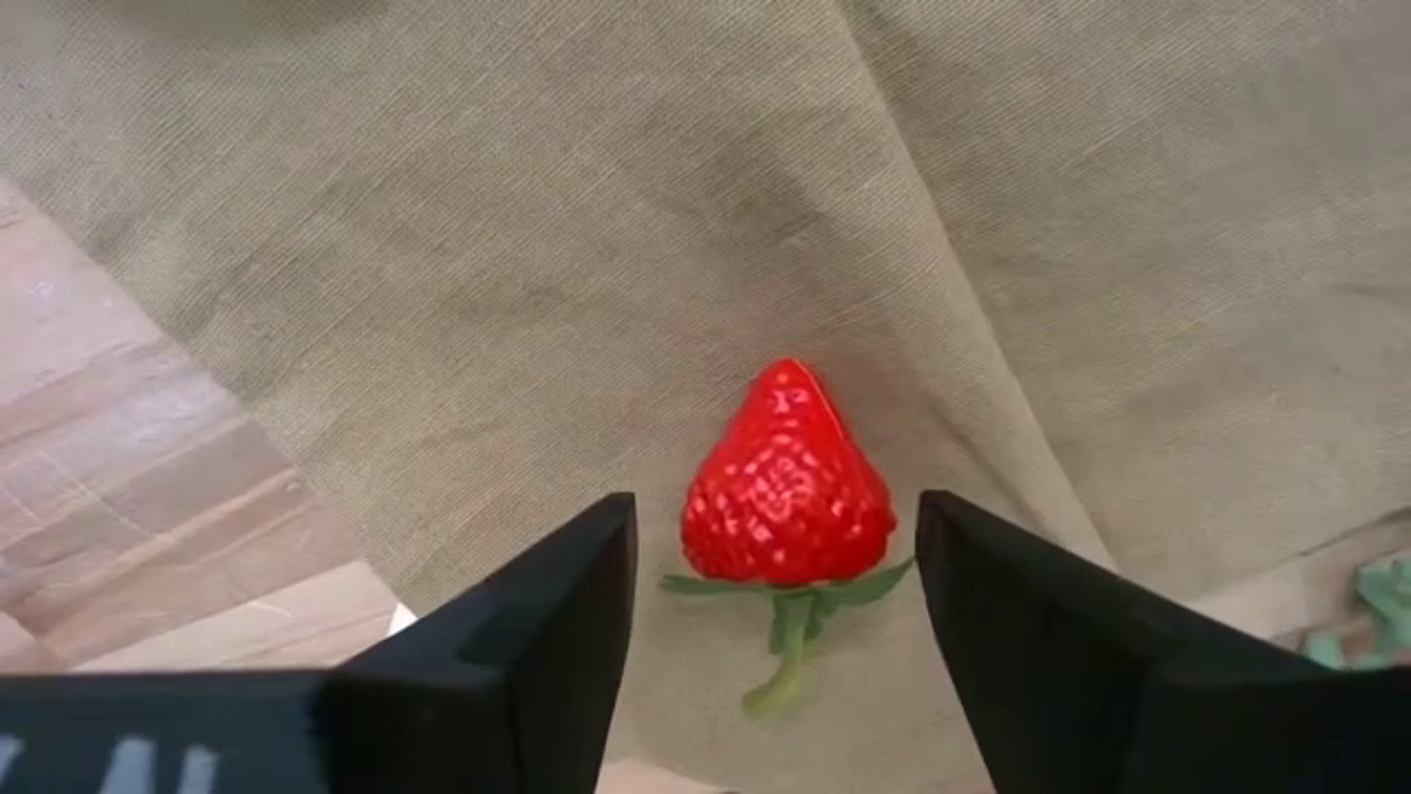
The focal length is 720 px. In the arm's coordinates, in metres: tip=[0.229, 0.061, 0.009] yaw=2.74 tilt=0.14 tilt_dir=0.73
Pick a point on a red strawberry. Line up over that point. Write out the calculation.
Red strawberry: at (788, 490)
Where the gripper would land: (788, 518)
Error right in the picture ≈ -0.001 m
Error up in the picture ≈ 0.010 m
Picture right, in the arm's axes = (cos(yaw), sin(yaw)) = (cos(2.74), sin(2.74)) = (-0.920, 0.391)
Picture up, in the arm's axes = (-sin(yaw), cos(yaw)) = (-0.391, -0.920)
Move = error right × picture right + error up × picture up = -0.001 × (-0.920, 0.391) + 0.010 × (-0.391, -0.920) = (-0.003, -0.010) m
Goal = tip + move = (0.229, 0.061) + (-0.003, -0.010) = (0.226, 0.051) m
Length of the move = √((-0.003)² + (-0.010)²) = 0.010 m
Lined up before moving (within 0.02 m)? 0.010 < 0.02, so yes
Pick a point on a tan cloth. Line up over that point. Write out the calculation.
Tan cloth: at (552, 243)
Where the gripper would land: (788, 518)
Error right in the picture ≈ -0.036 m
Error up in the picture ≈ 0.039 m
Picture right, in the arm's axes = (cos(yaw), sin(yaw)) = (cos(2.74), sin(2.74)) = (-0.920, 0.391)
Picture up, in the arm's axes = (-sin(yaw), cos(yaw)) = (-0.391, -0.920)
Move = error right × picture right + error up × picture up = -0.036 × (-0.920, 0.391) + 0.039 × (-0.391, -0.920) = (0.018, -0.050) m
Goal = tip + move = (0.229, 0.061) + (0.018, -0.050) = (0.247, 0.011) m
Length of the move = √(0.018² + (-0.050)²) = 0.053 m
Lined up before moving (within 0.02 m)? 0.053 ≥ 0.02, so no
